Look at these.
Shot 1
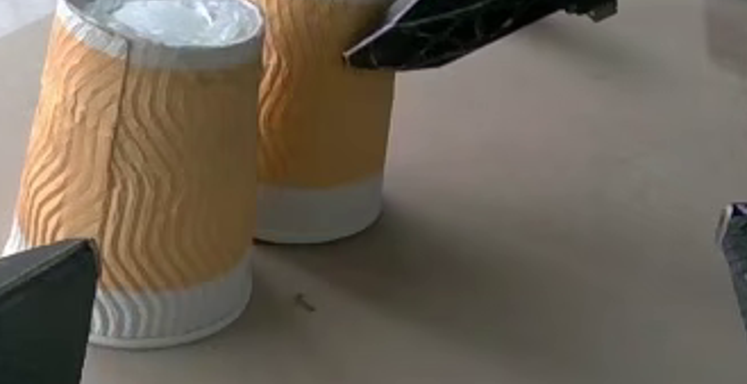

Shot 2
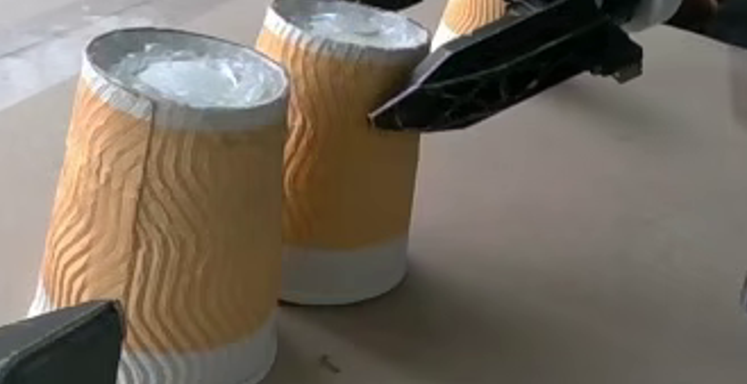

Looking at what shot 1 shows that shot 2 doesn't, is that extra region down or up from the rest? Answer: Down
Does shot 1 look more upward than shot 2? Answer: No
